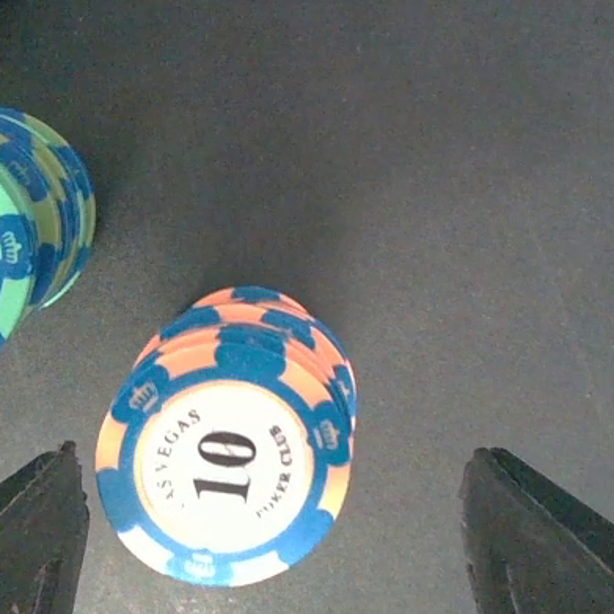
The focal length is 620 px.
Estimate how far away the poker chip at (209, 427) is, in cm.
9.8
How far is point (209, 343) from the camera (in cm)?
9.4
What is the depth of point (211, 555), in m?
0.096
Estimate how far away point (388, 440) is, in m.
0.151
